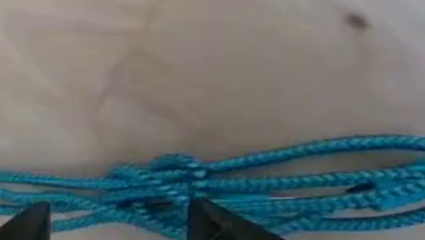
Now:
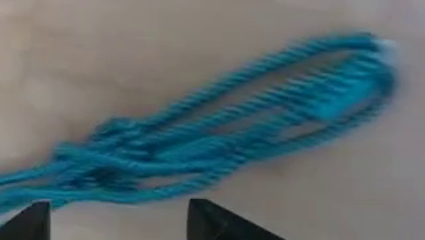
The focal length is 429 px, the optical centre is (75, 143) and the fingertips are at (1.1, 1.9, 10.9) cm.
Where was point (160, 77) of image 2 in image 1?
[237, 128]
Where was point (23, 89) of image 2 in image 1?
[101, 102]
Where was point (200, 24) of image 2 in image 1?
[292, 91]
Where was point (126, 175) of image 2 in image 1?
[176, 211]
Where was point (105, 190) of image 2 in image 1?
[150, 219]
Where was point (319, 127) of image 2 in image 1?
[375, 215]
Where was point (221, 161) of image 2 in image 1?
[274, 222]
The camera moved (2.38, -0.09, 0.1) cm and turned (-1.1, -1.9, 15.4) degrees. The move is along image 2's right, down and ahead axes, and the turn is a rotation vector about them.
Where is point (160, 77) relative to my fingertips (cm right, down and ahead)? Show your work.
In image 1: (237, 128)
Lens distortion: small
Corrected for the turn = (237, 128) rotated by (1.1, 1.9, -15.4) degrees = (243, 75)
Disparity in x = 243 − 160 = 83 px
Pixels from centre = 243 − 75 = 168 px
Depth = (focal length × move right − pixels from centre × move ahead) ÷ disparity = (429 × 2.38 − 168 × 0.1) ÷ 83 = (1021.02 − 16.8) ÷ 83 = 1004.22 ÷ 83 = 12.1 cm
Right of the camera = (x − centre x) × depth ÷ focal length = (160 − 75) × 12.1 ÷ 429 = 2.4 cm
Down from the camera = (y − centre y) × depth ÷ focal length = (77 − 143) × 12.1 ÷ 429 = -1.9 cm
Offset = (right, down, depth) − fingertips = (2.4, -1.9, 12.1) − (1.1, 1.9, 10.9) = (1.3, -3.8, 1.2) cm
Between the fingers? no
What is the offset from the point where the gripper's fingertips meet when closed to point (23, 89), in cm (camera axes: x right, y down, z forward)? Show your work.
In image 1: (101, 102)
Lens distortion: small
Corrected for the turn = (101, 102) rotated by (1.1, 1.9, -15.4) degrees = (102, 86)
Disparity in x = 102 − 23 = 79 px
Pixels from centre = 102 − 75 = 27 px
Depth = (focal length × move right − pixels from centre × move ahead) ÷ disparity = (429 × 2.38 − 27 × 0.1) ÷ 79 = (1021.02 − 2.7) ÷ 79 = 1018.32 ÷ 79 = 12.9 cm
Right of the camera = (x − centre x) × depth ÷ focal length = (23 − 75) × 12.9 ÷ 429 = -1.6 cm
Down from the camera = (y − centre y) × depth ÷ focal length = (89 − 143) × 12.9 ÷ 429 = -1.6 cm
Offset = (right, down, depth) − fingertips = (-1.6, -1.6, 12.9) − (1.1, 1.9, 10.9) = (-2.7, -3.5, 2.0) cm
Between the fingers? no
